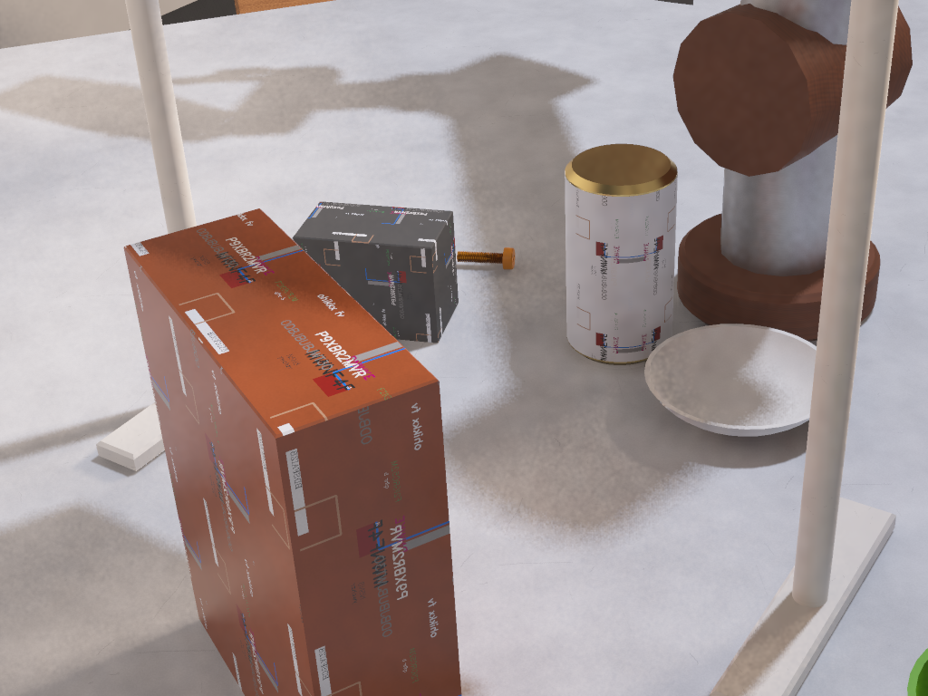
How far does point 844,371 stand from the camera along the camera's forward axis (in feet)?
1.92

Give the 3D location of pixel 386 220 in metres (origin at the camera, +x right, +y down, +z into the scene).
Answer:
(-0.049, -0.081, 0.889)

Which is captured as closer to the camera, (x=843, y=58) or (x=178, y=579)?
(x=178, y=579)

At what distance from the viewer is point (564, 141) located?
1147mm

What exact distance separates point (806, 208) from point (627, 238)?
122mm

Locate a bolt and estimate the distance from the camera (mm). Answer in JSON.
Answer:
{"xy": [489, 257], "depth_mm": 966}

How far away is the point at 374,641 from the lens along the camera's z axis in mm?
522

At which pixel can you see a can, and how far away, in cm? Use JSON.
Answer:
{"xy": [620, 252], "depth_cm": 81.4}

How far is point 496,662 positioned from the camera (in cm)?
65.2

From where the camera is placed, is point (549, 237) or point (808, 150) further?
point (549, 237)

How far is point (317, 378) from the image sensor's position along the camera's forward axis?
48.4 cm

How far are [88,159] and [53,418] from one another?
1.266ft

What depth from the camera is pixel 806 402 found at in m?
0.80

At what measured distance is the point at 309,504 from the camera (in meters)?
0.48

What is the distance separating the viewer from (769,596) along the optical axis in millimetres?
680

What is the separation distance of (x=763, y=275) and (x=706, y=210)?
16.6 centimetres

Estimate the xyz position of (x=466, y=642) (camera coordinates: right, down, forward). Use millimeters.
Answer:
(1, 140, 664)

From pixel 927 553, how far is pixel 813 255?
9.13 inches

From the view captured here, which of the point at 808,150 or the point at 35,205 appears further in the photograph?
the point at 35,205
